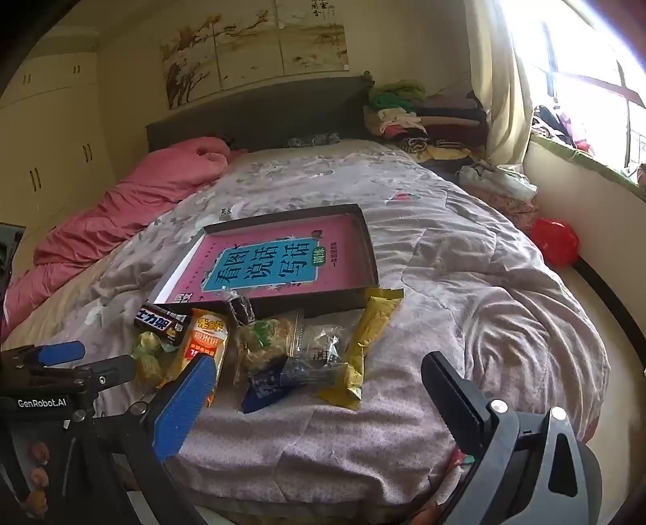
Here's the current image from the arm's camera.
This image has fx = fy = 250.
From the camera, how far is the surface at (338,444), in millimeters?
In this image, the depth of the surface at (338,444) is roughly 156 millimeters.
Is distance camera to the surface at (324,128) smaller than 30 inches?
no
